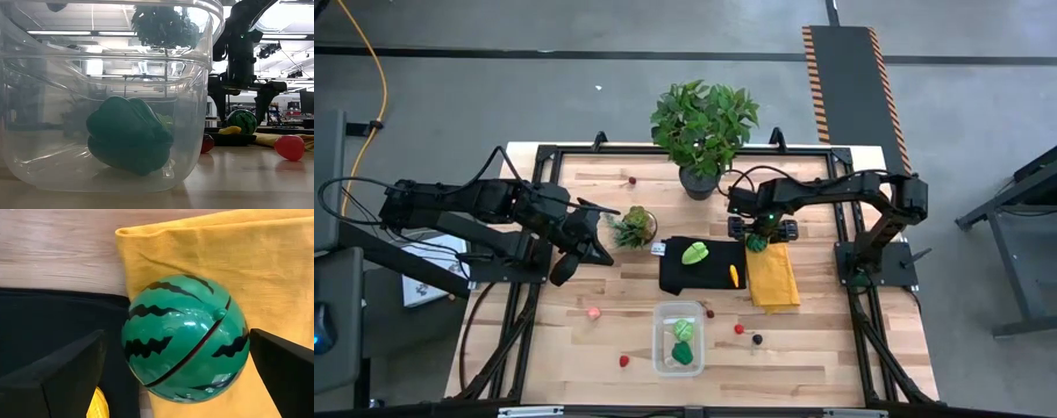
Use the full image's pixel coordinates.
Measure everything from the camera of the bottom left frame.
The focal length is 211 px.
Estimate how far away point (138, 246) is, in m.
0.107
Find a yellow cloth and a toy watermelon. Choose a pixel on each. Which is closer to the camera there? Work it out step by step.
Yellow cloth: at (273, 262), depth ≈ 11.8 cm
Toy watermelon: at (186, 338), depth ≈ 7.9 cm
Compare the depths: 7.9 < 11.8
Closer: toy watermelon
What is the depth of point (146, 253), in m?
0.110
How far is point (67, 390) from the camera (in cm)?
7.1
